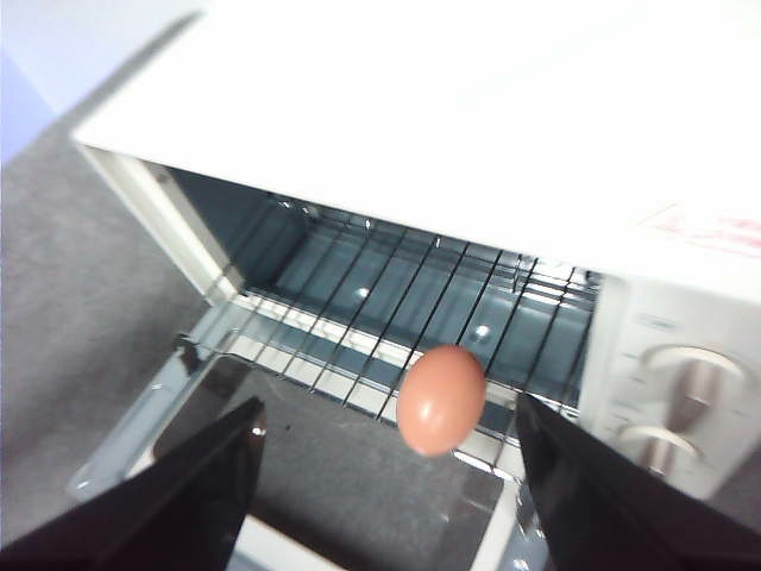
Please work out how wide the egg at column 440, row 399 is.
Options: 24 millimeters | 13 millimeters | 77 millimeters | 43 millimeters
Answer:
43 millimeters
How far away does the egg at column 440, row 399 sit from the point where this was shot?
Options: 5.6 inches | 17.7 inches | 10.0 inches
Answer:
10.0 inches
